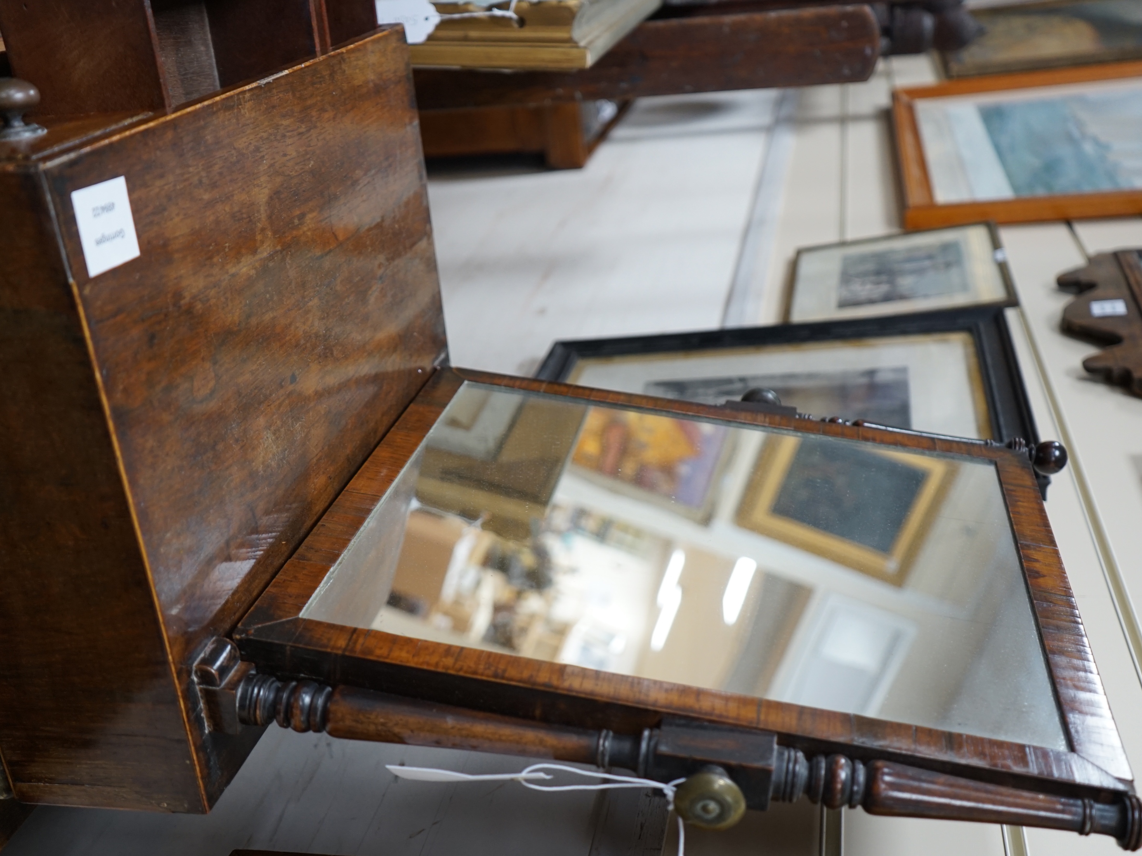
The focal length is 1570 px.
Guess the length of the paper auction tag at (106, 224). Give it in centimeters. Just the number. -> 3.2
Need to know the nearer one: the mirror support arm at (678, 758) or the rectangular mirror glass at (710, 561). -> mirror support arm
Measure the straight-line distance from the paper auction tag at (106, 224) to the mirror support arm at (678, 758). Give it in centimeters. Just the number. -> 30.8
